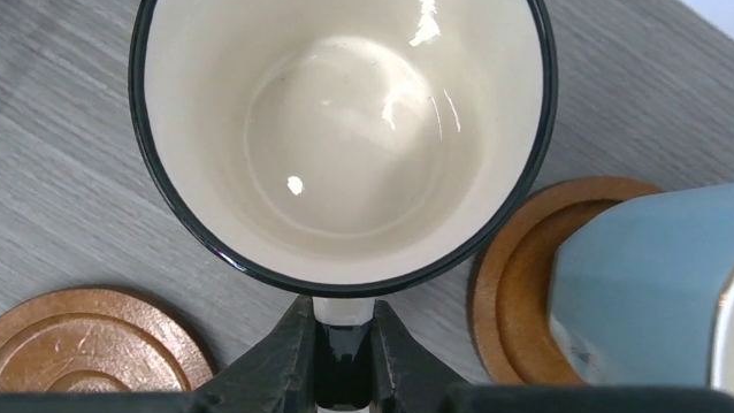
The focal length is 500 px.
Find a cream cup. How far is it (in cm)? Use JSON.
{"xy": [345, 117], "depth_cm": 12.5}
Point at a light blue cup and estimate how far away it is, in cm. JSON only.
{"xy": [677, 277], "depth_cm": 11.7}
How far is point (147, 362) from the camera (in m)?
0.204
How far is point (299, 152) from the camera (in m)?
0.124
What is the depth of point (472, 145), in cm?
11.5
